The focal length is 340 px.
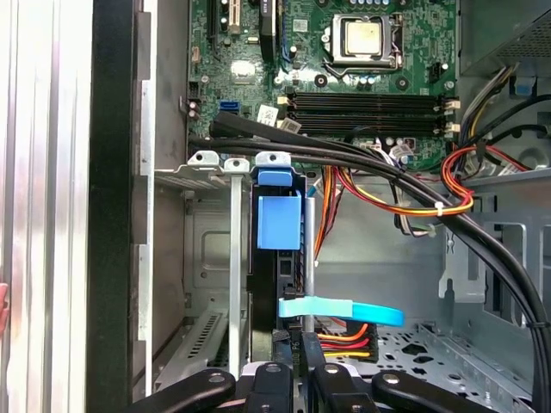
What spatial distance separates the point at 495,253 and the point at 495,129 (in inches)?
6.52

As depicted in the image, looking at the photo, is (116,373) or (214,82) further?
(214,82)

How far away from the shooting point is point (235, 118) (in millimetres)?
245

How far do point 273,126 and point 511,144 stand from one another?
0.796 ft

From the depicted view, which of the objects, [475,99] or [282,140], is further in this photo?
[475,99]

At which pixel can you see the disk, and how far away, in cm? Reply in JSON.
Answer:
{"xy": [277, 219], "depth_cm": 16.8}

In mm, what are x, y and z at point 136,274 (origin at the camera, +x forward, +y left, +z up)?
(156, 64, -29)

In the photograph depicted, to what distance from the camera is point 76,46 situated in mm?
326

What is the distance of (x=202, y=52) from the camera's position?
1.018 ft

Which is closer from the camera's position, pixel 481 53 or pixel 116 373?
pixel 116 373

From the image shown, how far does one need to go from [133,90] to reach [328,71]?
20.7cm

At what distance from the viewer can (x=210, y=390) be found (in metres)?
0.097

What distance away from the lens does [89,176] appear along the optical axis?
150 mm

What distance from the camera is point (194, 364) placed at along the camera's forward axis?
20.2 centimetres

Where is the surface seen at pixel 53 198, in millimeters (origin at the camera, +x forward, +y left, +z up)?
(324, 213, 12)

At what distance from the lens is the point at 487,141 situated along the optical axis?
31.8 cm

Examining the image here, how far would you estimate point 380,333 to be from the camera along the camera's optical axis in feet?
1.038

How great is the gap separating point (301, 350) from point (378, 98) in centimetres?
24.6

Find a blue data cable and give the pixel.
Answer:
(340,311)
